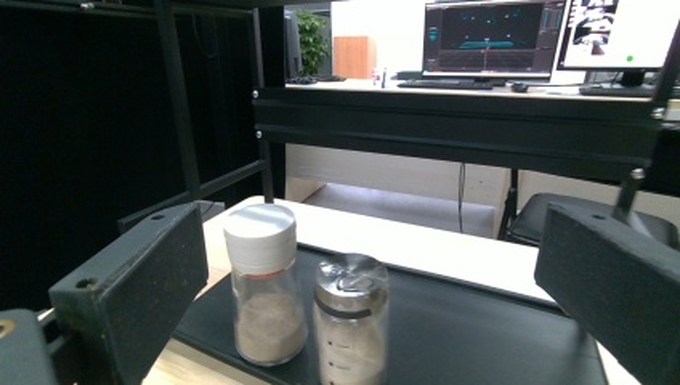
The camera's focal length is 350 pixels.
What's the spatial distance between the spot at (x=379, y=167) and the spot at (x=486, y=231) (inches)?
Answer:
23.4 inches
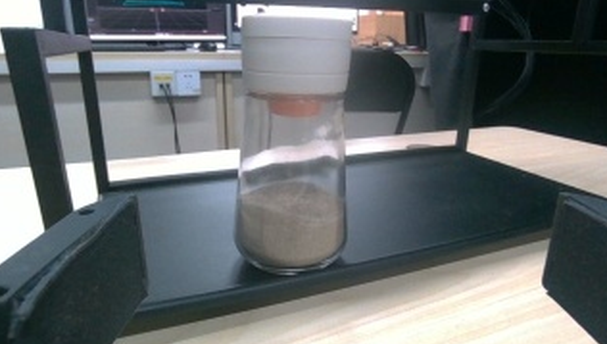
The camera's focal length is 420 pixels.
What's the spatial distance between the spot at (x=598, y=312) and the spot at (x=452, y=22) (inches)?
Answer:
65.6 inches
